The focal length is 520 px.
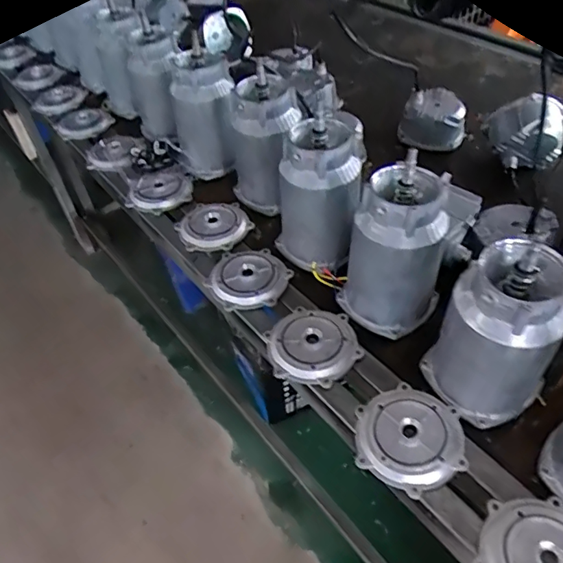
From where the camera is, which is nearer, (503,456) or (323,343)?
(503,456)

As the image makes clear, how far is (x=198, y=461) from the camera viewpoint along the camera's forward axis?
59.59 inches

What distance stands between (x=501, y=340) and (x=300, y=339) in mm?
285

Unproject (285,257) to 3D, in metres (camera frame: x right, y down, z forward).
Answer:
(0.006, -0.041, 0.894)

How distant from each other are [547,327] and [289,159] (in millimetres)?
412

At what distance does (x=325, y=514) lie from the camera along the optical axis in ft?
4.495

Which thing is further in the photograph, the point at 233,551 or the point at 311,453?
the point at 311,453

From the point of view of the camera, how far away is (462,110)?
41.36 inches

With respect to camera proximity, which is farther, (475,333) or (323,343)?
(323,343)

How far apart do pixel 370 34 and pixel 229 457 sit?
130.5cm

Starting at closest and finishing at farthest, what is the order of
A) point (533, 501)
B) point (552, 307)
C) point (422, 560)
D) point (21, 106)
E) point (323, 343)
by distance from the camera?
point (552, 307)
point (533, 501)
point (323, 343)
point (422, 560)
point (21, 106)

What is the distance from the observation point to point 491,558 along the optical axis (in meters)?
0.532

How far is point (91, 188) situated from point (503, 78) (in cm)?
133.3

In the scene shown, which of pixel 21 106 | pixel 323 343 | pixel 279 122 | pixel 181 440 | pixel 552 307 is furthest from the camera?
pixel 181 440

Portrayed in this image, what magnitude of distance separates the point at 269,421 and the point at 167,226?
796 millimetres

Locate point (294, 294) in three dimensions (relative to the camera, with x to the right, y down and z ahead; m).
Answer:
(0.021, 0.021, 0.829)

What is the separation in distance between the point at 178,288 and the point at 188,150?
845 millimetres

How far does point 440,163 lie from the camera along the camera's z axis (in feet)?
3.586

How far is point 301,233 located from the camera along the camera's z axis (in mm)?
831

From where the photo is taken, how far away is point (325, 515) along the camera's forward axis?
1.365 m

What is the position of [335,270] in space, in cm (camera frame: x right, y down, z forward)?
(8.9, -1.9, 84.7)

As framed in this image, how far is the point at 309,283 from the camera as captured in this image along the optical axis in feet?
2.795

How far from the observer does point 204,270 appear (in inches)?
35.66
